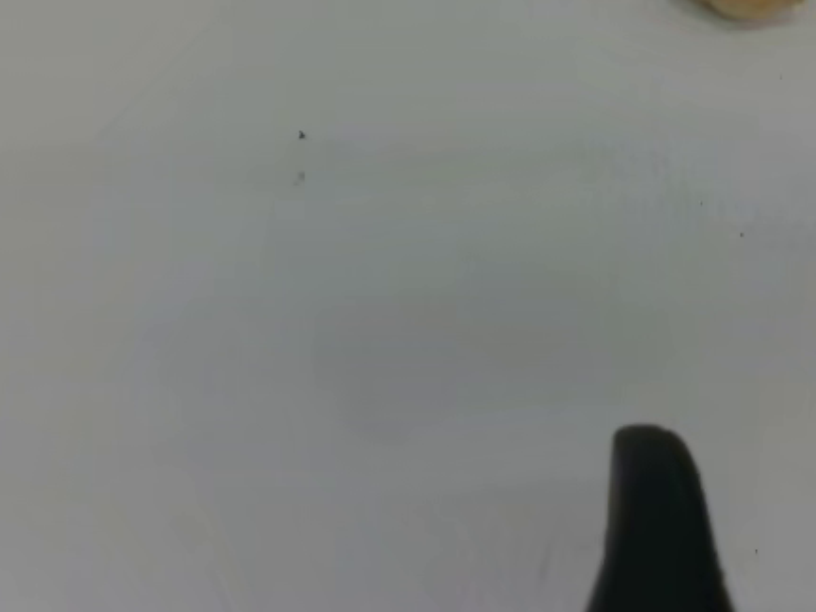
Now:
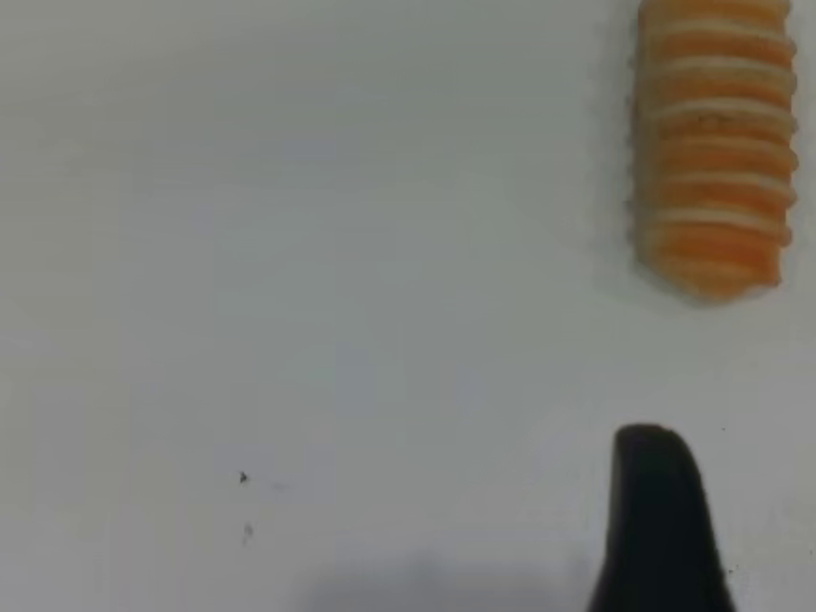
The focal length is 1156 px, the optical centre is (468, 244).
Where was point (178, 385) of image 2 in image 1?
[255, 69]
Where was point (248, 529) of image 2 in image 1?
[307, 181]
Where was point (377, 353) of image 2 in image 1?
[435, 54]
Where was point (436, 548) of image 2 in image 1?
[476, 205]
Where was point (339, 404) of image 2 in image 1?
[397, 91]
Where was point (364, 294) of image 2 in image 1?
[426, 9]
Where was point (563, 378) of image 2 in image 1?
[602, 80]
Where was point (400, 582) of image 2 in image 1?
[441, 229]
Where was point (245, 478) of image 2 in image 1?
[307, 142]
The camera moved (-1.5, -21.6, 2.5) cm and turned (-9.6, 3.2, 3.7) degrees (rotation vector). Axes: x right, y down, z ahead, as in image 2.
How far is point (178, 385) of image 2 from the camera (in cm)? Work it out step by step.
Same point in image 1: (255, 69)
Lens distortion: small
Corrected for the turn = (255, 69) rotated by (9.6, -3.2, -3.7) degrees = (159, -122)
Parallax in y = -122 - 385 = -507 px
Pixels from centre = -122 - 244 = -366 px
Depth = (focal length * move down - pixels from centre * move ahead) / parallax = (1156 * (-21.6) - (-366) * 2.5) / (-507) = (-24969.6 - (-915)) / (-507) = -24054.6 / (-507) = 47.4 cm
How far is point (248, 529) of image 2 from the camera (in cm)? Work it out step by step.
Same point in image 1: (307, 181)
Lens distortion: small
Corrected for the turn = (307, 181) rotated by (9.6, -3.2, -3.7) degrees = (226, -5)
Parallax in y = -5 - 529 = -534 px
Pixels from centre = -5 - 244 = -249 px
Depth = (focal length * move down - pixels from centre * move ahead) / parallax = (1156 * (-21.6) - (-249) * 2.5) / (-534) = (-24969.6 - (-622.5)) / (-534) = -24347.1 / (-534) = 45.6 cm
